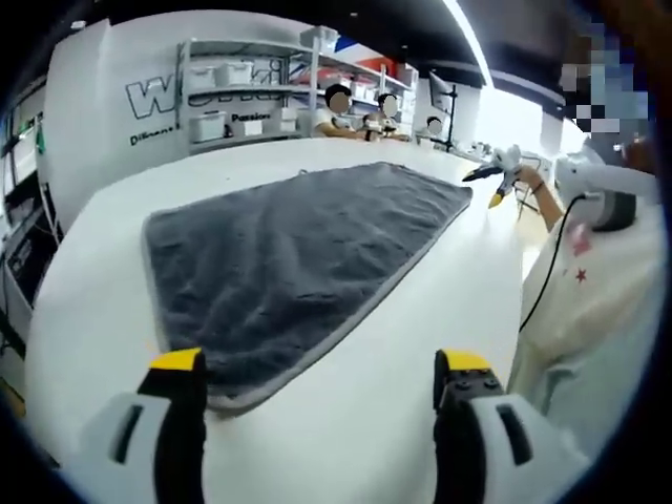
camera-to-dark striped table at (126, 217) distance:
no dark striped table in this image
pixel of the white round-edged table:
(420, 347)
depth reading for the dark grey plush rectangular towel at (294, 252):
22.8 cm
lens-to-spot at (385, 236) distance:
27.3 cm
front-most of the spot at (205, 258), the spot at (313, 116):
the spot at (205, 258)
